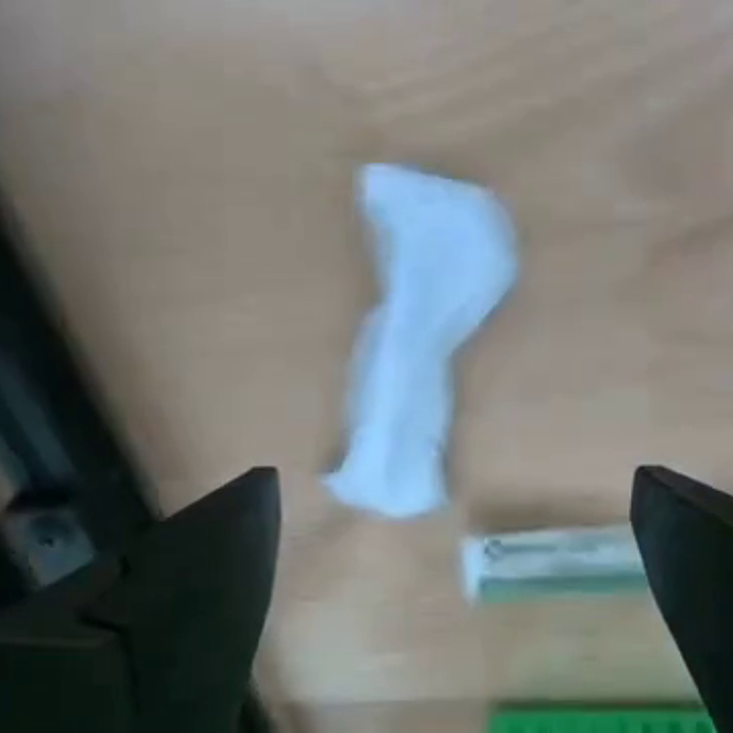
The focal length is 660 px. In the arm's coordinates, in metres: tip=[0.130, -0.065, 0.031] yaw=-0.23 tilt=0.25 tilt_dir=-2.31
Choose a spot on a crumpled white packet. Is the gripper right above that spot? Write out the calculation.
Crumpled white packet: pixel (418, 334)
Going straight down, the gripper lands at: (460, 374)
Gap right in the picture ≈ -0.009 m
Gap up in the picture ≈ 0.011 m
Picture right, in the arm's axes = (cos(yaw), sin(yaw)) = (cos(-0.23), sin(-0.23)) = (0.974, -0.228)
Picture up, in the arm's axes = (-sin(yaw), cos(yaw)) = (0.228, 0.974)
Move = gap right × picture right + gap up × picture up = -0.009 × (0.974, -0.228) + 0.011 × (0.228, 0.974) = (-0.006, 0.013) m
New position = tip + move = (0.130, -0.065) + (-0.006, 0.013) = (0.124, -0.052) m
Distance to move = √((-0.006)² + 0.013²) = 0.014 m
Lined up (within 0.02 m)? 0.014 < 0.02, so yes
